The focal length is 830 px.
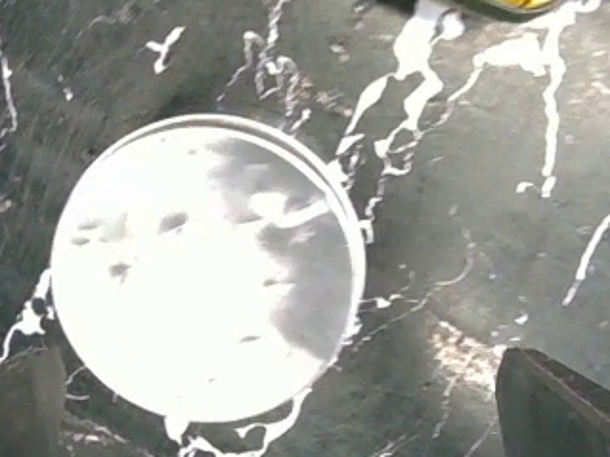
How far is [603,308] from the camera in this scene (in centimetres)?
28.7

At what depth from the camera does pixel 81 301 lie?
221mm

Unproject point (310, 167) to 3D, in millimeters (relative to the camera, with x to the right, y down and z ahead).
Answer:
(1, -15, 212)

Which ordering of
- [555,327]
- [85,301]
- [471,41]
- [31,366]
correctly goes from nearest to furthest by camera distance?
[31,366]
[85,301]
[471,41]
[555,327]

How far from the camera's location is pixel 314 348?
223 mm

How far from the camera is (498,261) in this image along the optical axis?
0.28 m

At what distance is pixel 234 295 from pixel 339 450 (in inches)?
4.27

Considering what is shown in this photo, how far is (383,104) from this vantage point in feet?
0.90

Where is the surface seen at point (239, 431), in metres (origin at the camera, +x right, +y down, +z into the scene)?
(-0.024, 0.074, 0.301)

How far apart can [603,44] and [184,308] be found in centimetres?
15.8

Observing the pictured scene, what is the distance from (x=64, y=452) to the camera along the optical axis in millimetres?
312

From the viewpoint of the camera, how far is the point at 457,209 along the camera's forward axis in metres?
0.28

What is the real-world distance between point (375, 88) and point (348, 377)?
10.2 cm

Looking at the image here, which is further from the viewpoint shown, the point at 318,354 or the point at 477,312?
the point at 477,312

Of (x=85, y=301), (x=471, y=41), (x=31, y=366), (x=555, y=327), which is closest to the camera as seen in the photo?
(x=31, y=366)

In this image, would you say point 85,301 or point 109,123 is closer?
point 85,301

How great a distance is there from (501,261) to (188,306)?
0.386ft

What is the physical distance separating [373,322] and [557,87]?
9.9 cm

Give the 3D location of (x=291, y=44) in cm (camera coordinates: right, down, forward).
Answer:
(-0.4, -5.9, 27.1)

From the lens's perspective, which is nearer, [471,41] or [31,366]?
[31,366]

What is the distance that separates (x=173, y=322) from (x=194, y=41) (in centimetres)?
9.9

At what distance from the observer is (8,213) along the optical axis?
0.29 m

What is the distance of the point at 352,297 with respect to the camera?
0.719 feet
